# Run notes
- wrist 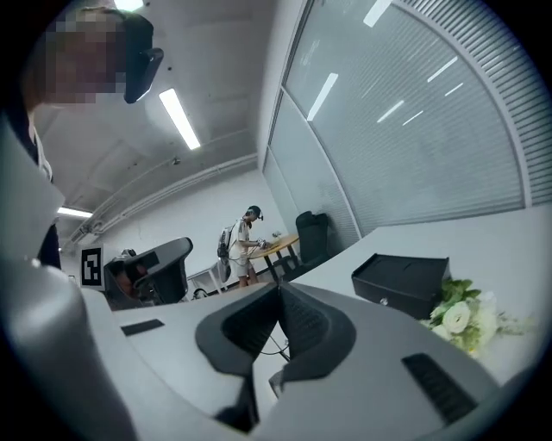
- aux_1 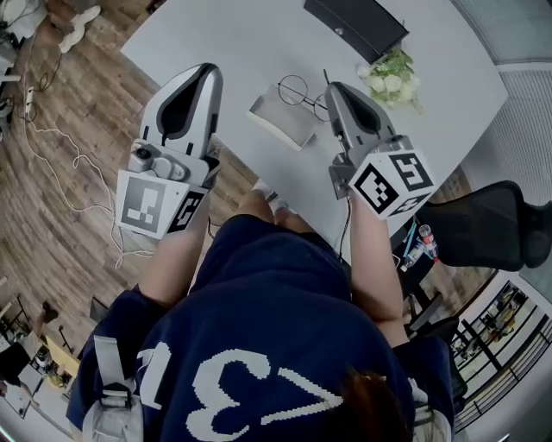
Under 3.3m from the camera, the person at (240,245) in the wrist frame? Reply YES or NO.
YES
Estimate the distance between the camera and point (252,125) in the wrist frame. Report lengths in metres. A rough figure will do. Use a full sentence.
The photo places point (252,125) in the wrist frame at a depth of 2.3m.
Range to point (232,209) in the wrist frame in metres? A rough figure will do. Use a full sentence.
Measured from the camera, point (232,209) in the wrist frame is 3.2m away.
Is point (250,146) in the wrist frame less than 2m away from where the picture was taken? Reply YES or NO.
NO
